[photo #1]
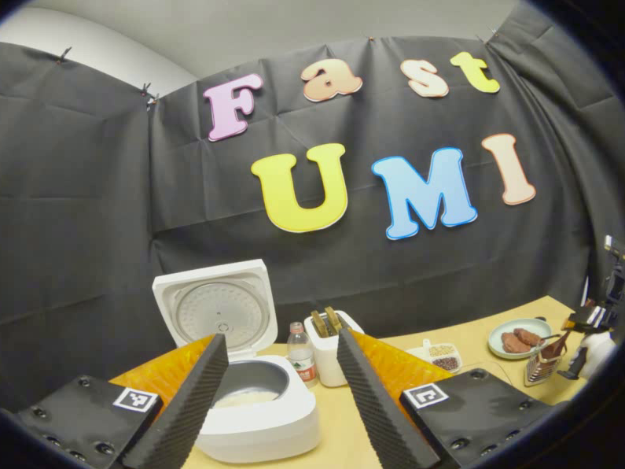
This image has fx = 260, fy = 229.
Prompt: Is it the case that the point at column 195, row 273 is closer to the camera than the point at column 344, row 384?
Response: Yes

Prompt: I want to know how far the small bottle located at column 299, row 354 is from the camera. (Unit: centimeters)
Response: 58.7 cm.

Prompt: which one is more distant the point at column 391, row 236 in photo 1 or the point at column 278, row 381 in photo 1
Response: The farther one is the point at column 391, row 236 in photo 1.

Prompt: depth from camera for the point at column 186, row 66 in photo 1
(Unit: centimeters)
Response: 193.7 cm or so.

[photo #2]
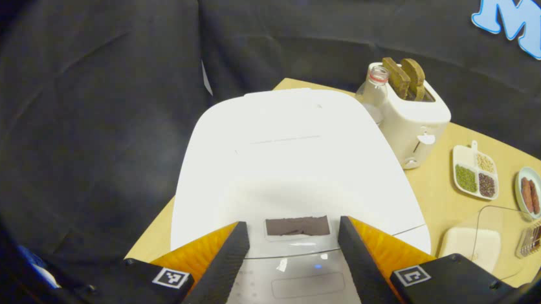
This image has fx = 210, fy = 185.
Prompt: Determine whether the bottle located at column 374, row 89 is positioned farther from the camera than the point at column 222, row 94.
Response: No

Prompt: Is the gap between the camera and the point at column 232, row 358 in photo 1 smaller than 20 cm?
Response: No

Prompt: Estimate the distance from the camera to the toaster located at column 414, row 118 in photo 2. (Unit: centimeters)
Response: About 29.8 cm from the camera.

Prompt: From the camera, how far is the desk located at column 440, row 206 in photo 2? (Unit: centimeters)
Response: That's 32.1 cm.

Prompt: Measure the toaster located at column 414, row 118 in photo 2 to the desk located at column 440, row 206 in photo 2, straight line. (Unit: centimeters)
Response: About 23.3 cm apart.

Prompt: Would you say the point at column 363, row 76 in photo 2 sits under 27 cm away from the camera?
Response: No

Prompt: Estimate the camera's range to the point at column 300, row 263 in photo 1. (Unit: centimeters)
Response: I'd say 91.0 cm.

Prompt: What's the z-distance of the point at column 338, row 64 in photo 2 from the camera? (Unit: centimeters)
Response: Looks like 59.0 cm.

